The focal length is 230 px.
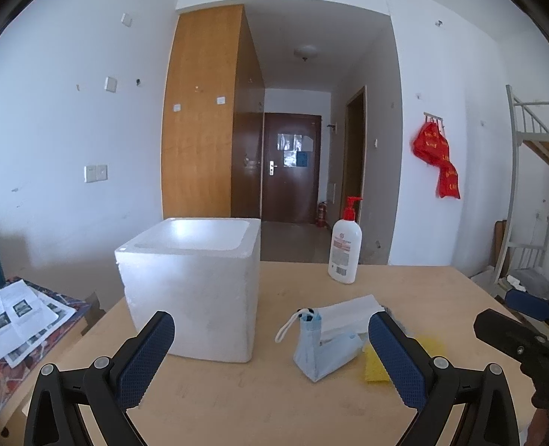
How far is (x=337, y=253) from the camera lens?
0.513 m

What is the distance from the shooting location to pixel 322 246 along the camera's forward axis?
309.2cm

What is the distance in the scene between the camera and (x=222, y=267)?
232 mm

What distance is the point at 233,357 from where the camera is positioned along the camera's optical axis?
0.264 metres

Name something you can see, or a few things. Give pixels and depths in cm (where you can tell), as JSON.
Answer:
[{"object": "white foam box", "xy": [195, 285], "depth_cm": 23.8}, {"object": "blue mask", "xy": [322, 348]}, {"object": "wooden table", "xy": [270, 415], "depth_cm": 18.8}]

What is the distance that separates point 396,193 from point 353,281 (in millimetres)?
1385

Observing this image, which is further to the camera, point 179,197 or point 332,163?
point 332,163

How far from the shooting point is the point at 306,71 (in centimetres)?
288.4

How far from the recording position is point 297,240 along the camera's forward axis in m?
3.297

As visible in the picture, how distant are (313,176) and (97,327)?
4085mm

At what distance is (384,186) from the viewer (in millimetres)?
1807

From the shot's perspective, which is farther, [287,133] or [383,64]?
[287,133]

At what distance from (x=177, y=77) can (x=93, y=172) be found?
1.097m

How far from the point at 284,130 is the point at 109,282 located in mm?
3687

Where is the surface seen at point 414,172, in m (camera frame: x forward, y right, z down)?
(1.503, 1.072, -0.413)

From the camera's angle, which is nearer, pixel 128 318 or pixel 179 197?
pixel 128 318

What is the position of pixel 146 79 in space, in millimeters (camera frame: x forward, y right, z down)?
(1217, -893, -1055)

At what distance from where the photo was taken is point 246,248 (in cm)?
25.3
